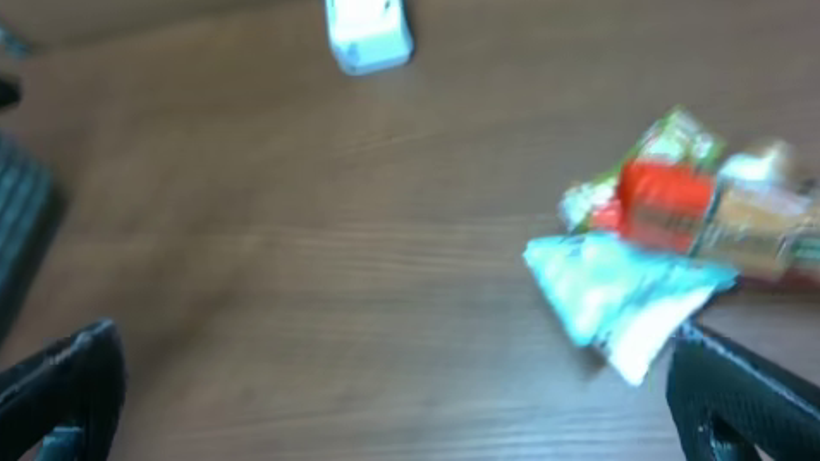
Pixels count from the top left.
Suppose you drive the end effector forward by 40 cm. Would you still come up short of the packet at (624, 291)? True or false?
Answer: false
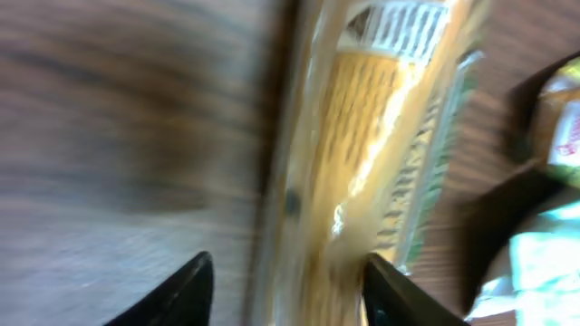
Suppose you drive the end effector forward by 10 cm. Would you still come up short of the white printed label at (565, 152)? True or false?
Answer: false
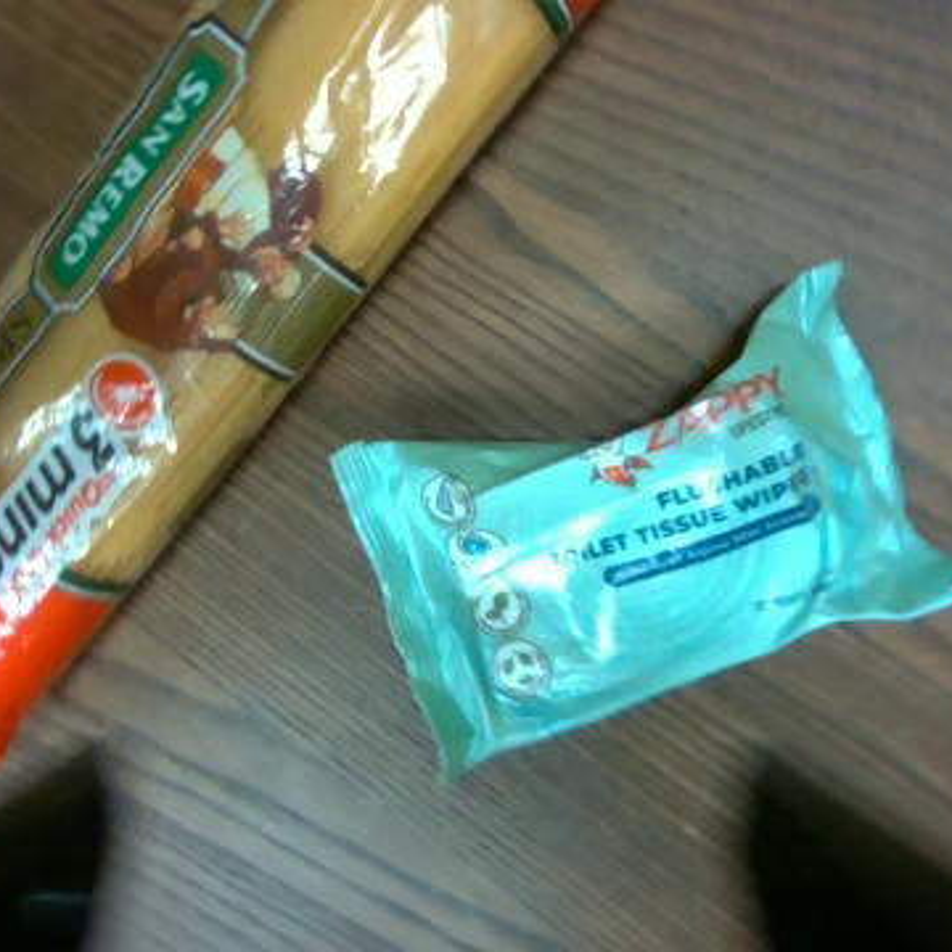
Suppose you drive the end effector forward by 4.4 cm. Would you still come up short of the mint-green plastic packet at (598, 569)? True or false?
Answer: true
